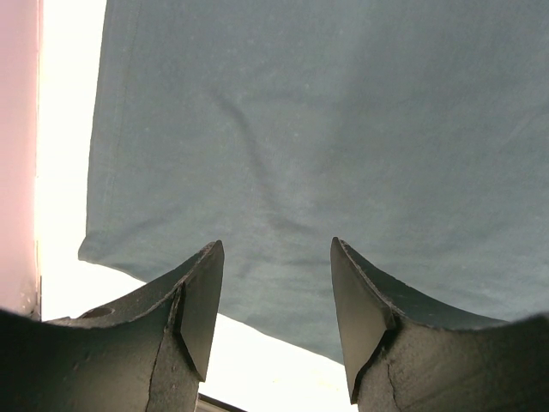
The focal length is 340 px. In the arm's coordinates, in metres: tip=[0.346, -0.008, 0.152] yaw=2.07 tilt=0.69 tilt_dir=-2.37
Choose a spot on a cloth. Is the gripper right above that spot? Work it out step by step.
Cloth: pixel (269, 128)
Where the gripper would land: (313, 193)
Error right in the image: about -0.036 m
Error up in the image: about 0.053 m
Image right, in the arm's axes = (cos(yaw), sin(yaw)) = (cos(2.07), sin(2.07)) = (-0.479, 0.878)
Image up, in the arm's axes = (-sin(yaw), cos(yaw)) = (-0.878, -0.479)
Move = error right * image right + error up * image up = -0.036 * (-0.479, 0.878) + 0.053 * (-0.878, -0.479) = (-0.029, -0.057) m
New position = tip + move = (0.346, -0.008) + (-0.029, -0.057) = (0.317, -0.065) m
Length of the move = sqrt((-0.029)^2 + (-0.057)^2) = 0.064 m
Lined up (within 0.02 m)? 0.064 >= 0.02, so no
